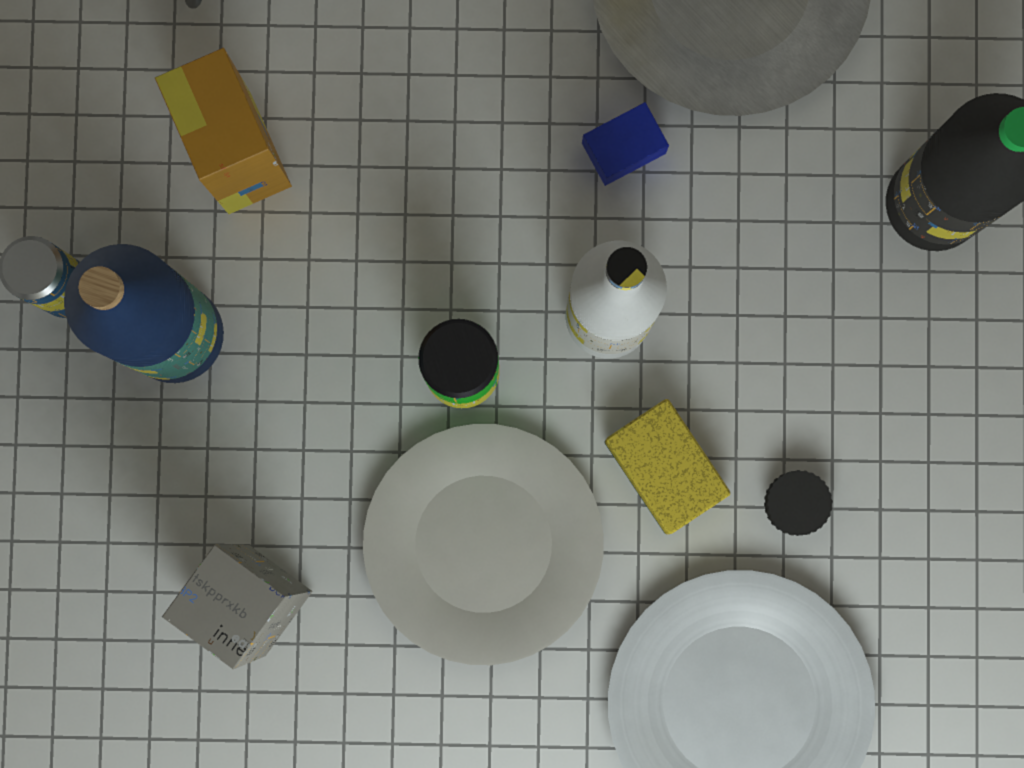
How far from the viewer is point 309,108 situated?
5.746ft

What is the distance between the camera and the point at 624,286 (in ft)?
4.70

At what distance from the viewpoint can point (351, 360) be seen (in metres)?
1.73

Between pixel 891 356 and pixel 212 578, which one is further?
pixel 891 356

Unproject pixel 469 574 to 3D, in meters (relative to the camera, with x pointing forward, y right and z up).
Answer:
(1.711, -0.037, -0.167)

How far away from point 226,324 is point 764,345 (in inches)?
18.79

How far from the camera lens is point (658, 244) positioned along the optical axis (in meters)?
1.74

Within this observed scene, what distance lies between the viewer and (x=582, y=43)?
1.75 metres

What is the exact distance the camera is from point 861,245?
5.705 ft

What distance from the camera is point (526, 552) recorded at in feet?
5.62

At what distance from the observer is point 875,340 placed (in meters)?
1.73

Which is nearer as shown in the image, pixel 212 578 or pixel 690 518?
pixel 212 578

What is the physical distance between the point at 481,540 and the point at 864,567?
1.104 feet

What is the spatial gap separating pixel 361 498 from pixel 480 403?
0.13 metres

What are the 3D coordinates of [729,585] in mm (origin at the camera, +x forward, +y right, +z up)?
(1698, 189, -175)

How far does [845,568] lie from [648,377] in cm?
24.0
